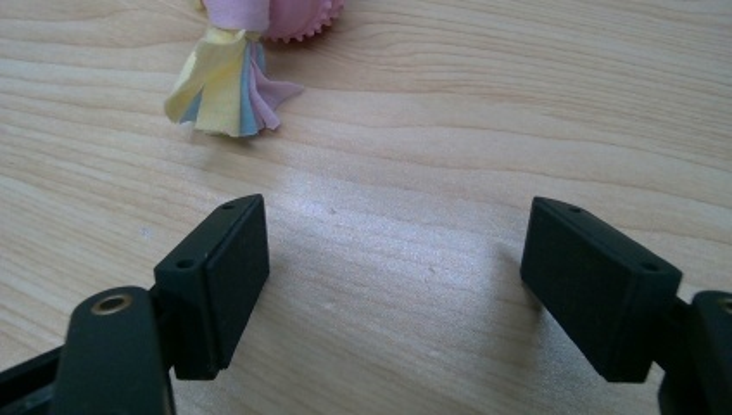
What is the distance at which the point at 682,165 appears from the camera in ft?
0.398

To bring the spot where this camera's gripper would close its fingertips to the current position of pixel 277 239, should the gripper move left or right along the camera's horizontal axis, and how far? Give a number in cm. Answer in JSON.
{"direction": "left", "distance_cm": 3.4}

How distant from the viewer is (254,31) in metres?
0.109

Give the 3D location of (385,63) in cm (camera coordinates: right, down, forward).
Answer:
(0.8, -5.5, 14.3)

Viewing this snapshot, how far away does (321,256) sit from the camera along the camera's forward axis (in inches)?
4.16

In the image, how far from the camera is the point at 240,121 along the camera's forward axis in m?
0.114

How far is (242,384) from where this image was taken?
0.295ft

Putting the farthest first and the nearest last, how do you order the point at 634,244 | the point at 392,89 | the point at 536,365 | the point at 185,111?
the point at 392,89 → the point at 185,111 → the point at 536,365 → the point at 634,244

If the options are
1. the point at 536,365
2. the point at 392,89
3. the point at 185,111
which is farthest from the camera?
the point at 392,89

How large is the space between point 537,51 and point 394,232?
9.8 cm

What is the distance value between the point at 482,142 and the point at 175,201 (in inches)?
3.93

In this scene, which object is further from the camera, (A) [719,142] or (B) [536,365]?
(A) [719,142]

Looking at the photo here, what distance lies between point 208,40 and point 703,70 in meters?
0.177

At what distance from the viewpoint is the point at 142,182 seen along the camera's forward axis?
0.117 metres

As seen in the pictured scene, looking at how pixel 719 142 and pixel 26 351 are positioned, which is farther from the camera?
pixel 719 142

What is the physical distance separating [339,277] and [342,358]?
2.1 centimetres

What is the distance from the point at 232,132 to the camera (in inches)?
4.49

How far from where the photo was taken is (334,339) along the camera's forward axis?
0.095 metres

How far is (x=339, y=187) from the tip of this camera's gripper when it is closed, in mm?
21

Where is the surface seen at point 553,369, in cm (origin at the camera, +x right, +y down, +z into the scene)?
(4.6, 4.0, 9.2)

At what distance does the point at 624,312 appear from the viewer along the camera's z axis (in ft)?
0.202

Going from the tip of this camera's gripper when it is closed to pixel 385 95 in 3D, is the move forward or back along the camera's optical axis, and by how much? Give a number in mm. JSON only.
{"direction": "forward", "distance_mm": 22}

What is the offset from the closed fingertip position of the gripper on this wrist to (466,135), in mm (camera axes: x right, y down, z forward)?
(25, -31, 14)

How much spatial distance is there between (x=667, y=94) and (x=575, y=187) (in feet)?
0.197

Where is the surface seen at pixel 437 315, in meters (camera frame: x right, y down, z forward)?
(0.019, 0.028, 0.098)

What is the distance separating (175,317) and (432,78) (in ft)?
0.382

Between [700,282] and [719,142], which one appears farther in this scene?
[719,142]
